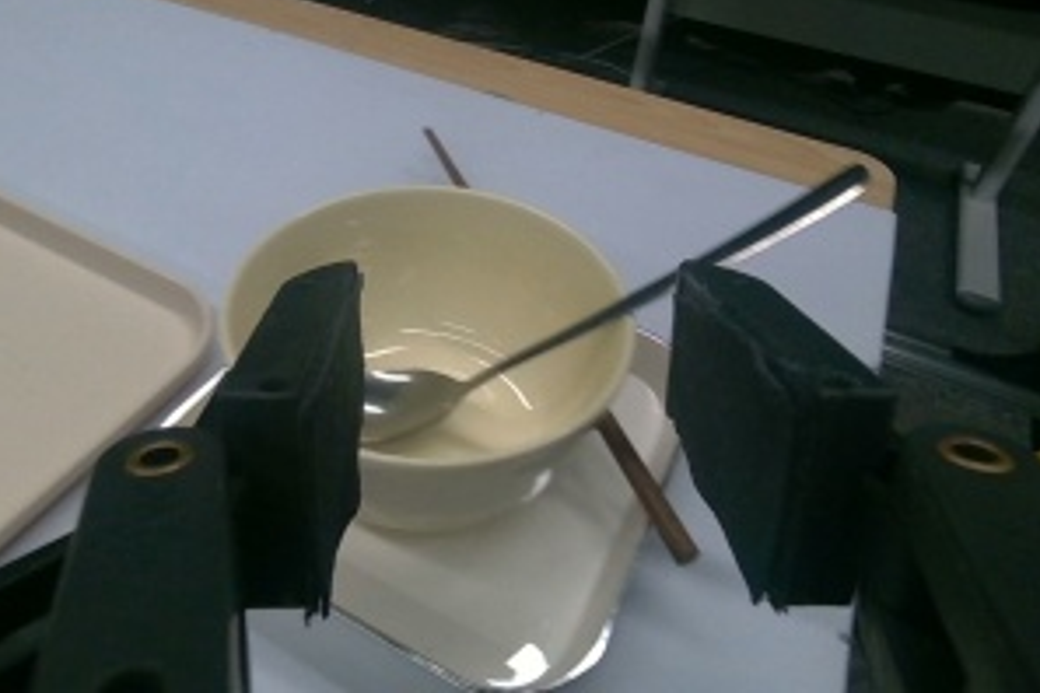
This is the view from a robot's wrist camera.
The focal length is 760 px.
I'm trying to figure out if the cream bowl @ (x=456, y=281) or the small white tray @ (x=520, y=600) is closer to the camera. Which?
small white tray
